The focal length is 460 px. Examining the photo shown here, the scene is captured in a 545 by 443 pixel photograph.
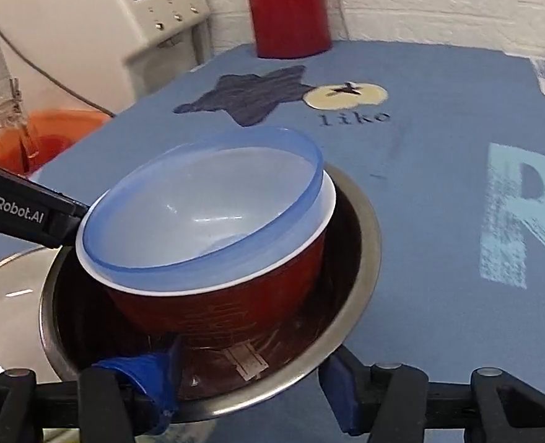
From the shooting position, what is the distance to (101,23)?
738mm

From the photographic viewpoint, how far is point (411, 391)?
85 mm

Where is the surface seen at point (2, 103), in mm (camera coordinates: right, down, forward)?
(-524, -233, 773)

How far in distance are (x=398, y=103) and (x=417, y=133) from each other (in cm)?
8.5

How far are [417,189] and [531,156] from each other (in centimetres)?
13.9

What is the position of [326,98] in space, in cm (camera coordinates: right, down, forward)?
(6.9, -15.7, 57.8)

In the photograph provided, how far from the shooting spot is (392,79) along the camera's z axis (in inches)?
24.03

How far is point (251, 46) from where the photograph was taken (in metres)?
0.855

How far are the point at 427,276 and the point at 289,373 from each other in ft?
0.695

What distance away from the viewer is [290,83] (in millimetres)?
645

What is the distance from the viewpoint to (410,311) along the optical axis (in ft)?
0.921

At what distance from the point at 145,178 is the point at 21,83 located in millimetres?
968

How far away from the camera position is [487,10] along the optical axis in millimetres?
667

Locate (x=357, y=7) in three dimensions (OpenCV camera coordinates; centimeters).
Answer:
(15.7, -39.0, 77.4)

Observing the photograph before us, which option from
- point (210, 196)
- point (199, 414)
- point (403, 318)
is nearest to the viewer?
point (199, 414)

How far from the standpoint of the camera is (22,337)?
294 mm

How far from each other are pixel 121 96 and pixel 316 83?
40.8 centimetres

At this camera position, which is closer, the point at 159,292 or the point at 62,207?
the point at 159,292

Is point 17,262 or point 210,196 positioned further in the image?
point 17,262

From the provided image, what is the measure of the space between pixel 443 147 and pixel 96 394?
43.0 centimetres

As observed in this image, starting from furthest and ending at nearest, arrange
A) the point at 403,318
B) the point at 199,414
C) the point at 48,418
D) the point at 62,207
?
the point at 403,318
the point at 62,207
the point at 199,414
the point at 48,418

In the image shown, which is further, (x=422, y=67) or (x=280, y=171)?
(x=422, y=67)

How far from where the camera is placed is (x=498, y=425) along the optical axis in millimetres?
67
